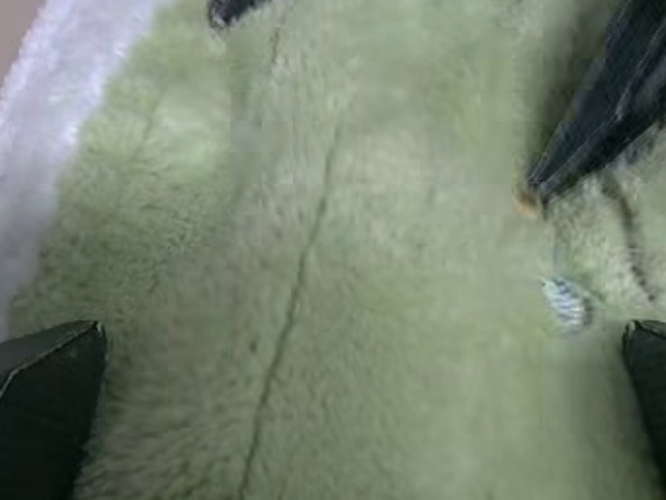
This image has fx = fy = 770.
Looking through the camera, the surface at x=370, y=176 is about 11.3 centimetres away.
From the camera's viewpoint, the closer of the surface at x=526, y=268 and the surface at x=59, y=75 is the surface at x=526, y=268.
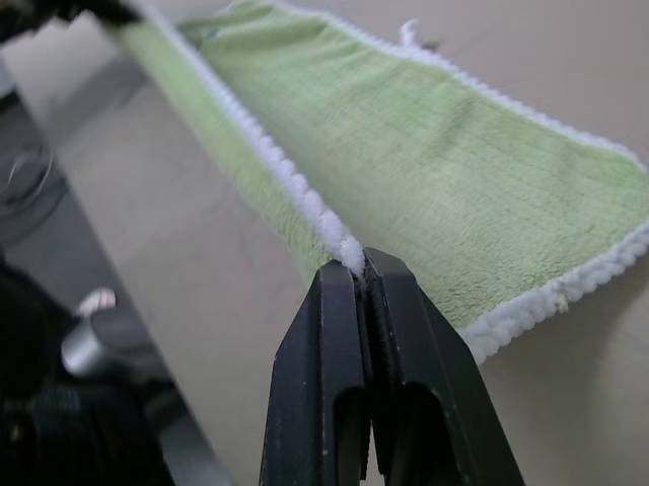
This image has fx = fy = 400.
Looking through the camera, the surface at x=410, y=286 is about 7.2 centimetres away.
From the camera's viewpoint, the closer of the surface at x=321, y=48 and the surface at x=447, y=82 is the surface at x=447, y=82.
